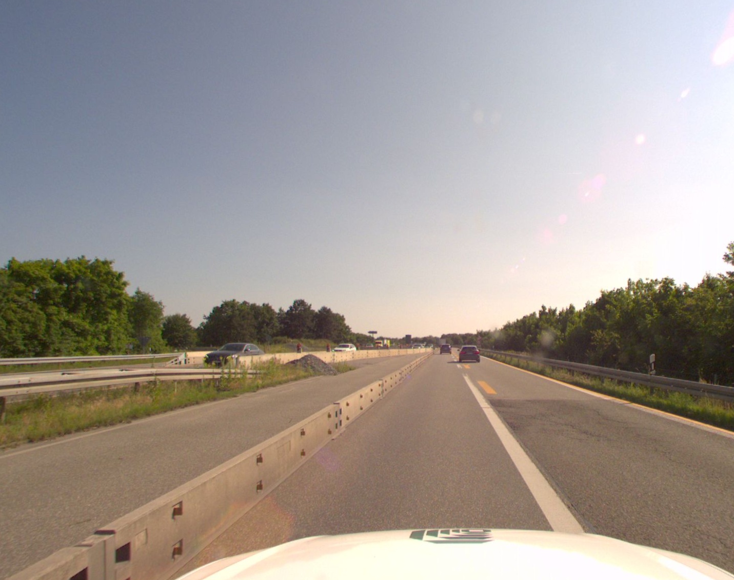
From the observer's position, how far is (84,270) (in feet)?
148

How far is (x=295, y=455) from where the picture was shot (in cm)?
616

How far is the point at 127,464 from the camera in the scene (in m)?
6.64

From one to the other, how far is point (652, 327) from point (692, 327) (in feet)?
5.81

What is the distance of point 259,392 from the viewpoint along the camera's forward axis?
54.6ft

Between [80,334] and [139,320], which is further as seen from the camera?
[139,320]

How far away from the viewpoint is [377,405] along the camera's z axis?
12175 mm

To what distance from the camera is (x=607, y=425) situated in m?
8.62

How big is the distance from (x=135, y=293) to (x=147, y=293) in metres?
1.49

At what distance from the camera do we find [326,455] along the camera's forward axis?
6777mm

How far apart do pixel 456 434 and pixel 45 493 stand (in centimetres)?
533

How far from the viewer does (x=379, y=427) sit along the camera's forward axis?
352 inches

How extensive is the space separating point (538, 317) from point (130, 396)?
56.3 meters

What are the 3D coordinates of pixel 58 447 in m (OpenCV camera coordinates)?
(-4.47, 2.35, 8.01)

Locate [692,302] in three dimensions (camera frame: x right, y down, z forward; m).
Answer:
(13.36, 0.43, 18.54)

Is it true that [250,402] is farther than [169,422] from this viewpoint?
Yes

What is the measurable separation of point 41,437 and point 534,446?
7950mm

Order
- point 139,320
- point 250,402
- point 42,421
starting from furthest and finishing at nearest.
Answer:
point 139,320 → point 250,402 → point 42,421

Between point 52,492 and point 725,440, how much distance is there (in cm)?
922

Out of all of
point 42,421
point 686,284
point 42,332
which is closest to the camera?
point 42,421

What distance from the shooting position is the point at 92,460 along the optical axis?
7071 mm

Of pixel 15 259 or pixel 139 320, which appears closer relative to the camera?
pixel 15 259

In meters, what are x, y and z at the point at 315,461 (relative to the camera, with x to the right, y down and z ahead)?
(-0.61, 2.18, 6.36)
